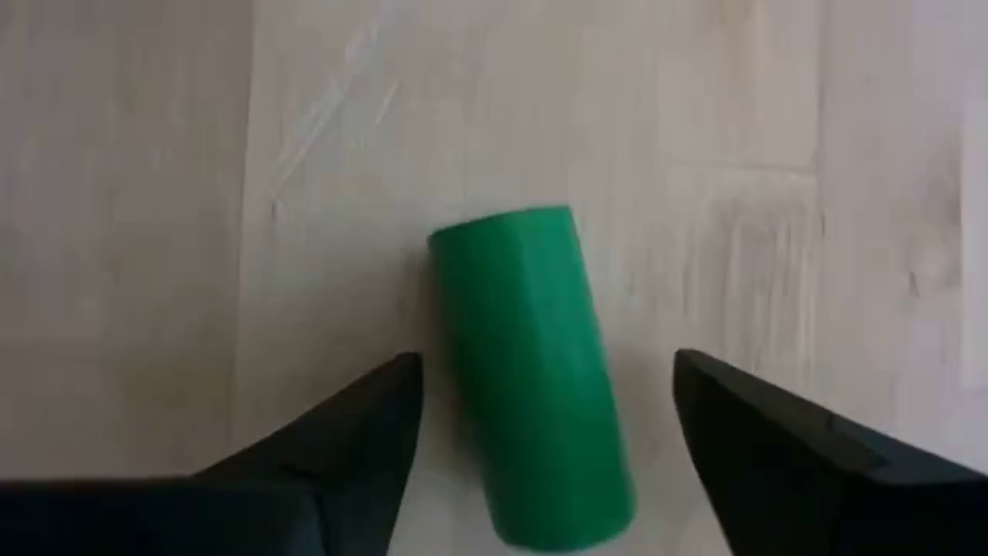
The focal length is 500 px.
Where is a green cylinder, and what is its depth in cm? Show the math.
Pixel: (533, 369)
Edges: (460, 399), (606, 367)
Size in the image = sqrt((606 - 460)^2 + (399 - 367)^2) = 149 px
Real size: about 2.9 cm
Depth = focal length * real size / size in the image = 500 * 2.9 / 149 = 9.7 cm
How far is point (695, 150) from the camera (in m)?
0.123
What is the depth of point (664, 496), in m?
0.121
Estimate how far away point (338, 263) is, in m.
0.106
